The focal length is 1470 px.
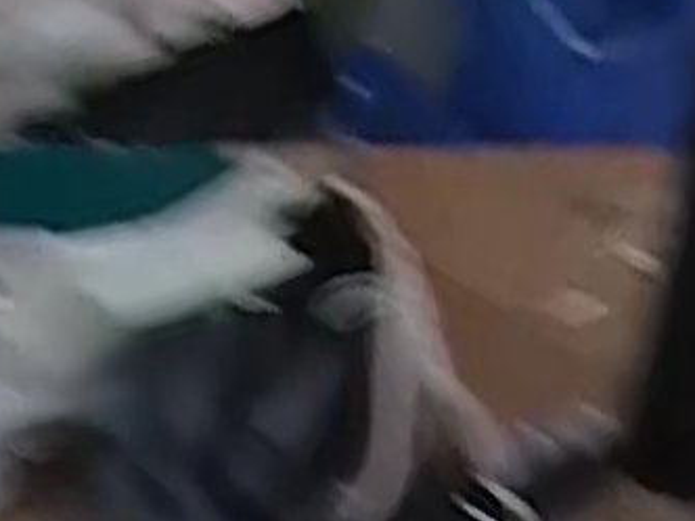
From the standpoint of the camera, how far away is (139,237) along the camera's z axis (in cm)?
53.9

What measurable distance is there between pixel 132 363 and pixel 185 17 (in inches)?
8.36

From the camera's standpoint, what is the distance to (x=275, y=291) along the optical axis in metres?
0.544

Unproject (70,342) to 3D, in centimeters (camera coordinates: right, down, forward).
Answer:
(-10.1, 3.0, 53.5)

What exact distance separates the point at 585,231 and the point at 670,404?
26.7 cm

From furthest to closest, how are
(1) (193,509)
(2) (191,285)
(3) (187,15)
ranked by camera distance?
1. (3) (187,15)
2. (2) (191,285)
3. (1) (193,509)

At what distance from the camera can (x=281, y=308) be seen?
0.534m

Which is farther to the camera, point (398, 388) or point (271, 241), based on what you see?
point (271, 241)

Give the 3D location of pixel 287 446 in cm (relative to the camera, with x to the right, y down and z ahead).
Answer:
(-2.0, 6.3, 49.3)

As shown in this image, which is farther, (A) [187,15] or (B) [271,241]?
(A) [187,15]

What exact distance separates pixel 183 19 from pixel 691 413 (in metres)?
0.280

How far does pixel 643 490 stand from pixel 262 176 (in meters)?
0.191

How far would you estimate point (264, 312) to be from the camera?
529 millimetres

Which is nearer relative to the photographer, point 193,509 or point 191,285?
point 193,509

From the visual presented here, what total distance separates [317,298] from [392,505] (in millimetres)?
81

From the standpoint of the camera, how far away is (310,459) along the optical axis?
0.494 meters

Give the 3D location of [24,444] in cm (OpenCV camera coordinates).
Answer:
(-11.3, 6.4, 51.2)

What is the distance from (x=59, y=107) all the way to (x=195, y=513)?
0.697ft

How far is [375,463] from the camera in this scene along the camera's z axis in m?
0.501

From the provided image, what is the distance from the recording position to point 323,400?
0.502 metres

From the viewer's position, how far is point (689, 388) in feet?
1.922

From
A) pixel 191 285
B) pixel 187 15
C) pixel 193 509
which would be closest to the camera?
pixel 193 509

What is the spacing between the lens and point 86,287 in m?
0.518
